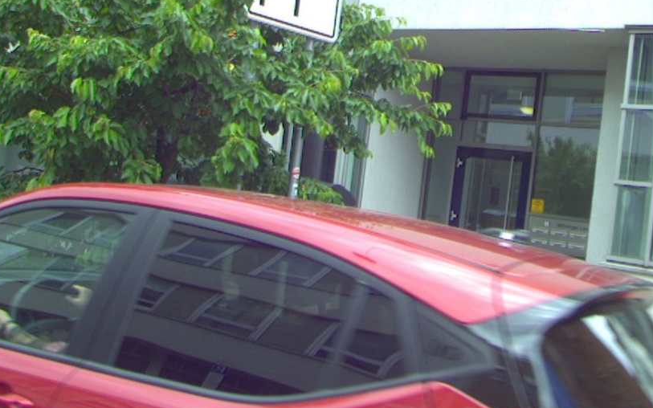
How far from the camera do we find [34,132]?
5647 mm

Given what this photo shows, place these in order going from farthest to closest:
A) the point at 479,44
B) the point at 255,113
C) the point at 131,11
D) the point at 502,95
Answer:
the point at 502,95, the point at 479,44, the point at 131,11, the point at 255,113

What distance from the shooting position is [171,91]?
5.92m

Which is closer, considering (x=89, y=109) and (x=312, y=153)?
(x=89, y=109)

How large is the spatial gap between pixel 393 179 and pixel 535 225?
2.35 meters

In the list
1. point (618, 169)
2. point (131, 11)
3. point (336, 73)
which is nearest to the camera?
point (131, 11)

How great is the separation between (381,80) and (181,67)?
2197mm

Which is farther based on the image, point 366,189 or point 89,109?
point 366,189

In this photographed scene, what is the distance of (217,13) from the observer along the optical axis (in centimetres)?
533

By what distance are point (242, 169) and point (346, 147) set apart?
2.47 metres

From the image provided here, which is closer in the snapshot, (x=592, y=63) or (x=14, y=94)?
(x=14, y=94)

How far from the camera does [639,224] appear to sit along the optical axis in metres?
9.39

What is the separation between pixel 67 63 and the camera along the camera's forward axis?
5.37m

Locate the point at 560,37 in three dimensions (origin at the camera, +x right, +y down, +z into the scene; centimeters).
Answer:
(306, -210, 1031)

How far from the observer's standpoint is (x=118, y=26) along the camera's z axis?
593cm

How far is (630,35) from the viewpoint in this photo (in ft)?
32.2

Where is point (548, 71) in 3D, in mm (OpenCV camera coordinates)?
(3549, -2037, 12566)

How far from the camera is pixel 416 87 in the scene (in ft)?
23.5

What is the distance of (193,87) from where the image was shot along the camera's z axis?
6.25 m

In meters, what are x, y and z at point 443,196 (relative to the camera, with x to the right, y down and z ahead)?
(2.16, -0.15, 14.65)

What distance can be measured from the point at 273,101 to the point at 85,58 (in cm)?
133

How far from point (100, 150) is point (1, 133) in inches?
30.0

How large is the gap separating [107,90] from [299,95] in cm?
135
